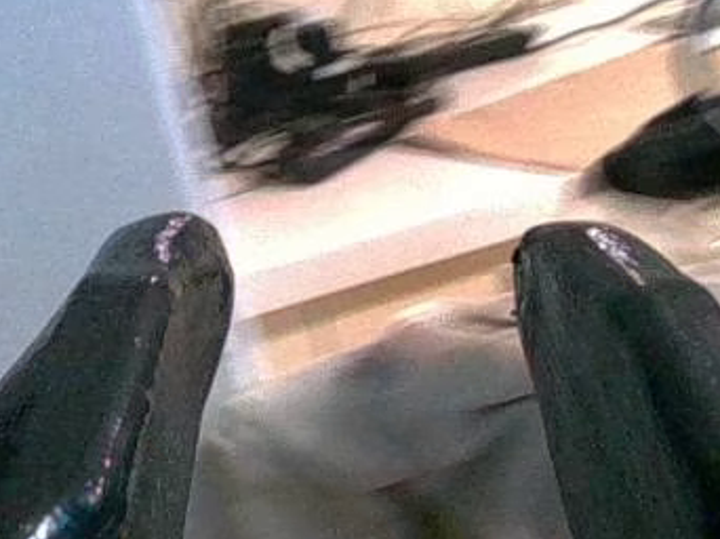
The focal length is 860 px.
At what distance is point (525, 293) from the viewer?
10.5 cm

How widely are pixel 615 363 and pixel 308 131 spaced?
2.599 ft

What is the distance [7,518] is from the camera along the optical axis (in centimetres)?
5.8

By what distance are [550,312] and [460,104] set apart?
76.7cm

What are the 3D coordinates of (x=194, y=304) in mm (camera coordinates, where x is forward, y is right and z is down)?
(84, -16, 3)

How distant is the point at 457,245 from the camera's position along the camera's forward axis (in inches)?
24.81

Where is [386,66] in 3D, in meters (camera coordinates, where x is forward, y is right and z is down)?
(0.933, 0.029, -0.224)

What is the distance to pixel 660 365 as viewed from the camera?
7.2 centimetres

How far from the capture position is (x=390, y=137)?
0.806 metres

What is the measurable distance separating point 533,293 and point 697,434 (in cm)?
3.8

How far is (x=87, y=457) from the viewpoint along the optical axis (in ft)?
0.202

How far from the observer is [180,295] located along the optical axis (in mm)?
79

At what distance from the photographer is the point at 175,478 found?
0.077 metres

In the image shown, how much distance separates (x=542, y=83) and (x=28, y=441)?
846 mm

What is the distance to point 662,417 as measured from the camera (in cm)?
6.9

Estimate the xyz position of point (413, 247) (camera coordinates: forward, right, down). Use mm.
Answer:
(622, 38, -16)
